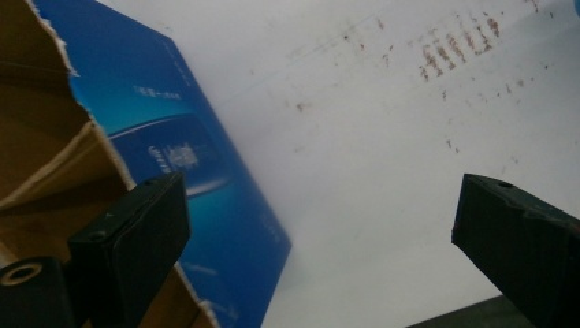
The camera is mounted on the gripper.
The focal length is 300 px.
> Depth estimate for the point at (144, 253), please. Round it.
7 centimeters
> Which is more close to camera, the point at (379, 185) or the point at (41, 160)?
The point at (41, 160)
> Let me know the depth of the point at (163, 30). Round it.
30 centimeters
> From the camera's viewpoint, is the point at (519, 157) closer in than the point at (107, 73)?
Nope
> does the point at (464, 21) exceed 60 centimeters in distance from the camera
Nope
